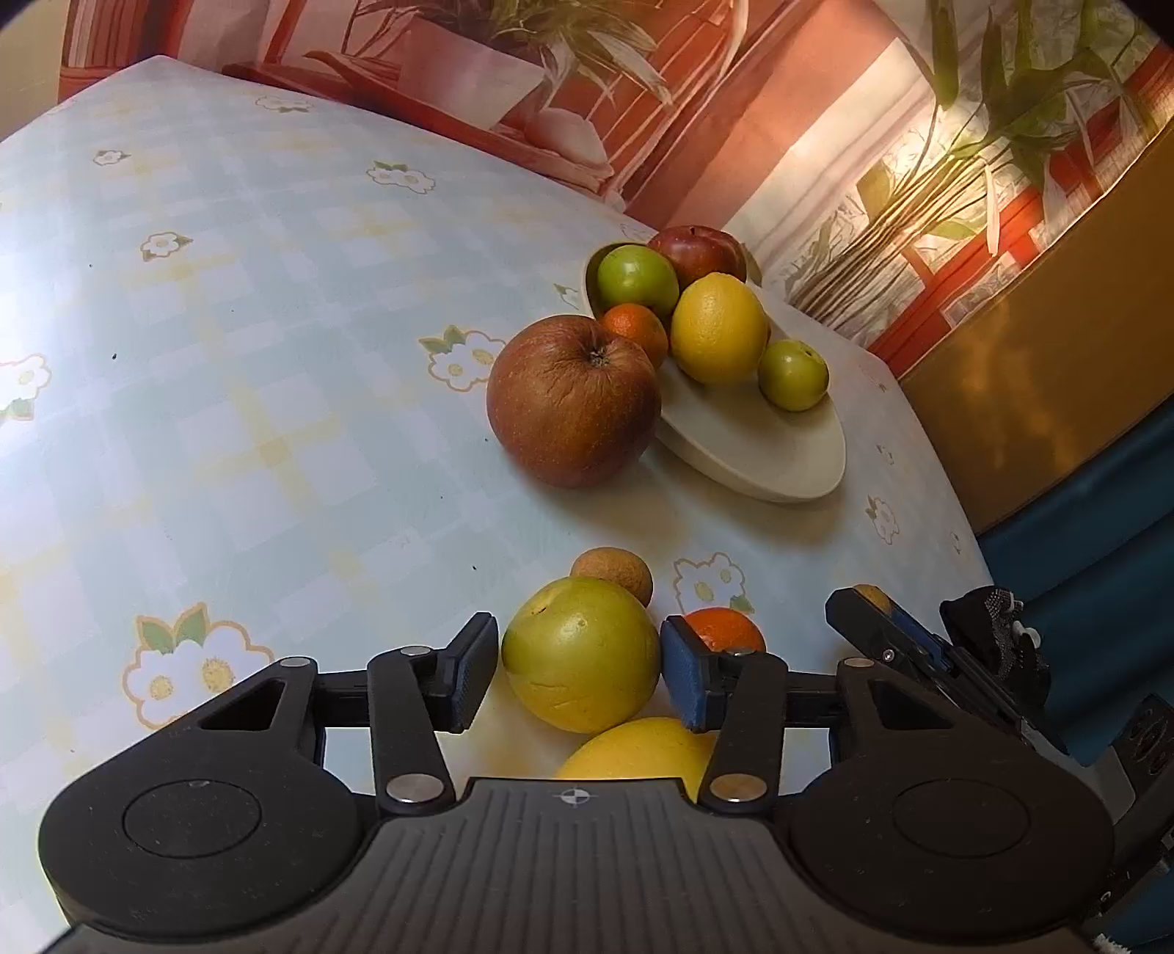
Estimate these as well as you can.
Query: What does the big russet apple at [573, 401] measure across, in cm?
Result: 6 cm
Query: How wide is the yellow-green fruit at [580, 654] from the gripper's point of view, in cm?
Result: 4 cm
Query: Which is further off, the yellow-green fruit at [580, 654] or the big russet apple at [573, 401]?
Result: the big russet apple
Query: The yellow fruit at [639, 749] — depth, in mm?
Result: 125 mm
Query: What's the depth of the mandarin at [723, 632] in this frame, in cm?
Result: 18 cm
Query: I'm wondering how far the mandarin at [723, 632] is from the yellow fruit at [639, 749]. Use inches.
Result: 3 in
